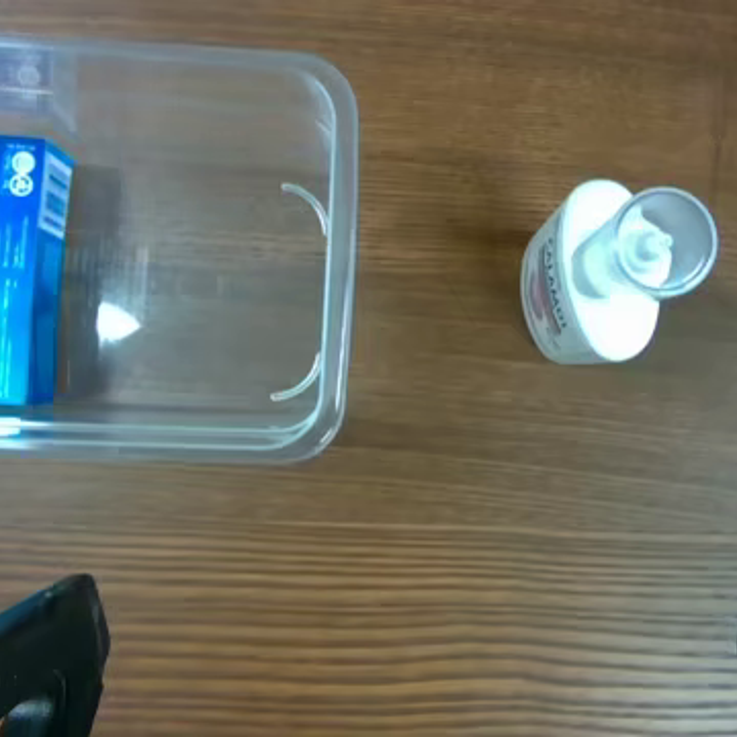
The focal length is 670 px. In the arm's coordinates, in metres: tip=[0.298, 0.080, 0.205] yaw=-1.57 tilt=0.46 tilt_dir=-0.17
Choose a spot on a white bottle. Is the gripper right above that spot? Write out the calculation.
White bottle: at (621, 254)
Going straight down, the gripper lands at: (405, 452)
Gap right in the picture ≈ 0.057 m
Gap up in the picture ≈ 0.068 m
Picture right, in the arm's axes = (cos(yaw), sin(yaw)) = (cos(-1.57), sin(-1.57)) = (0.001, -1.000)
Picture up, in the arm's axes = (-sin(yaw), cos(yaw)) = (1.000, 0.001)
Move = gap right × picture right + gap up × picture up = 0.057 × (0.001, -1.000) + 0.068 × (1.000, 0.001) = (0.068, -0.057) m
Goal = tip + move = (0.298, 0.080) + (0.068, -0.057) = (0.366, 0.023) m
Distance to move = √(0.068² + (-0.057)²) = 0.089 m
Lined up (within 0.02 m)? 0.089 ≥ 0.02, so no
